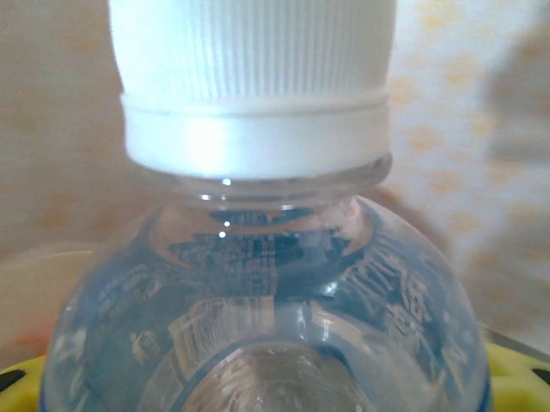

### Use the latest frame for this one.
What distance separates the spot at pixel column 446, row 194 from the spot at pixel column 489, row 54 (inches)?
9.5

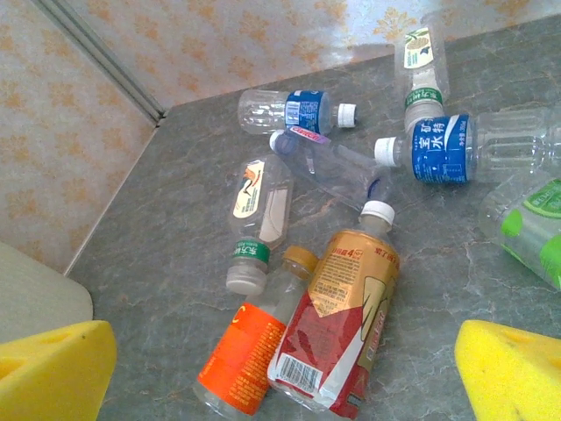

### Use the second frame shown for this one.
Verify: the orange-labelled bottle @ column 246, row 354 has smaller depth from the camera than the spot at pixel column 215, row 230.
yes

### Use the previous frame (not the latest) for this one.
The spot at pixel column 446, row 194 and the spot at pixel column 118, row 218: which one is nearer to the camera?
spot at pixel column 118, row 218

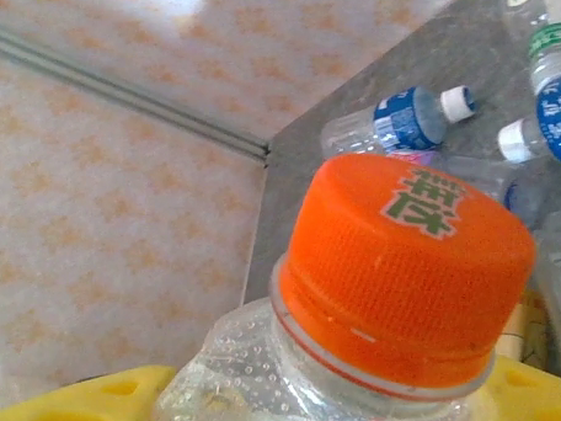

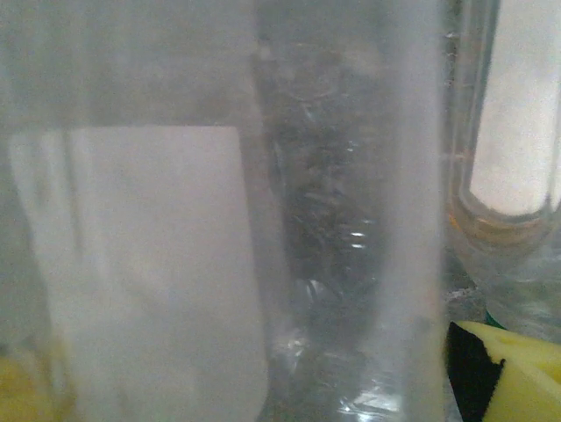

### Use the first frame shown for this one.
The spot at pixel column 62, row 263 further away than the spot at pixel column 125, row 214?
no

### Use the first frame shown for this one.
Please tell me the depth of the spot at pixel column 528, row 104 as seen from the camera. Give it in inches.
19.8

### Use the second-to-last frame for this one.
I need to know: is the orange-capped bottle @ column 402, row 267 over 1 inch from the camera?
yes

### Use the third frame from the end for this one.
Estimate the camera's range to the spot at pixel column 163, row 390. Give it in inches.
14.4

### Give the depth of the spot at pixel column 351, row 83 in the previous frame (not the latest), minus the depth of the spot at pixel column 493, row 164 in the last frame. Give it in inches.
22.3

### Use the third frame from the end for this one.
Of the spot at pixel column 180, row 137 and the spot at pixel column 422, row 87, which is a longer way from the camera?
spot at pixel column 180, row 137

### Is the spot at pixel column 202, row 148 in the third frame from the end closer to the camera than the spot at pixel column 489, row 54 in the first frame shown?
no

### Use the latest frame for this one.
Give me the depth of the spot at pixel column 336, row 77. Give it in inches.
4.3

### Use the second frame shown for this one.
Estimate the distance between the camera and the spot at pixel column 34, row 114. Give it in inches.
24.5

